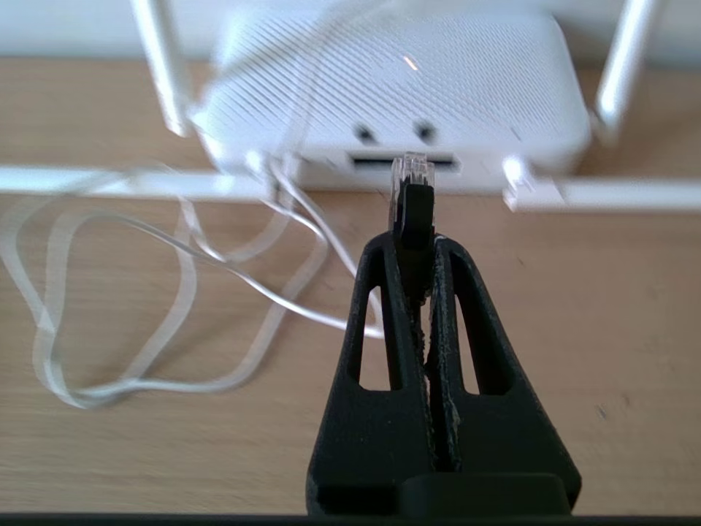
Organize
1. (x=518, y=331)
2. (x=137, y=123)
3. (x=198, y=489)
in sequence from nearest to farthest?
1. (x=198, y=489)
2. (x=518, y=331)
3. (x=137, y=123)

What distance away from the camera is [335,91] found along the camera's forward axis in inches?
10.20

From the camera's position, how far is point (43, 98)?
321mm

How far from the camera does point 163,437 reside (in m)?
0.199

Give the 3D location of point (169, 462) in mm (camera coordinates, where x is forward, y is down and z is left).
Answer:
(193, 80, 73)

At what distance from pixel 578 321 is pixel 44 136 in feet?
1.064

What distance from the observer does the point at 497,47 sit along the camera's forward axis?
267 millimetres

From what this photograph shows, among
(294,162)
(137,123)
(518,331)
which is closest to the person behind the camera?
(518,331)

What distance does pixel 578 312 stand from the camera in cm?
21.7

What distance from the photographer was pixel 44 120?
0.308m

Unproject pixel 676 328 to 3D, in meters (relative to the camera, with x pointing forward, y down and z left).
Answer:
(0.209, 0.030, -0.150)

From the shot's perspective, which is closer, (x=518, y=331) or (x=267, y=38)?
(x=518, y=331)

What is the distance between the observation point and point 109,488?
0.189 m

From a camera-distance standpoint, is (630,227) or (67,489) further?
(630,227)

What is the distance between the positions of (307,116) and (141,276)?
11.8 centimetres

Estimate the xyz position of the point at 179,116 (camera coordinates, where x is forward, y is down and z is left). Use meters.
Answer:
(0.268, -0.081, 0.094)

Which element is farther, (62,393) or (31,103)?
(31,103)

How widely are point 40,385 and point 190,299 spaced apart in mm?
73

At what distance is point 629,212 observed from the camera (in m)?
0.246

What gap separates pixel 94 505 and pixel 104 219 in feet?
0.474

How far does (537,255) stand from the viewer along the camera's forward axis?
0.235m

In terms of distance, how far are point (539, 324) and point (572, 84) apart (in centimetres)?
13.6

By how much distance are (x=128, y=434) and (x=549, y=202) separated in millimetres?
219
